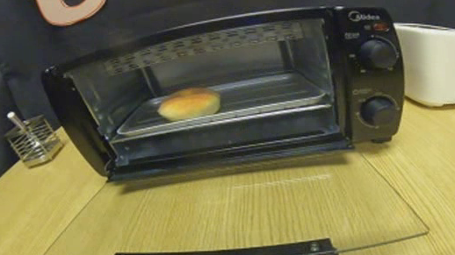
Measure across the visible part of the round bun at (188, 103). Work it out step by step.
Real size ≈ 7.9 cm
Edge pixels: (157, 110), (220, 98)
Size in pixels = √((220 - 157)² + (110 - 98)²) = 64 px
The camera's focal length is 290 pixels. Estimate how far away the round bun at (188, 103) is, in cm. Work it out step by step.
Distance = focal length · real size / size in pixels = 290 · 7.9 / 64 = 35.8 cm
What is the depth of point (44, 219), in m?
0.339
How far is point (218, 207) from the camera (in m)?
0.287
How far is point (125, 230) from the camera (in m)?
0.285
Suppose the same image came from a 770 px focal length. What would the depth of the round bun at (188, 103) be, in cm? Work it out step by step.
Distance = focal length · real size / size in pixels = 770 · 7.9 / 64 = 95.0 cm
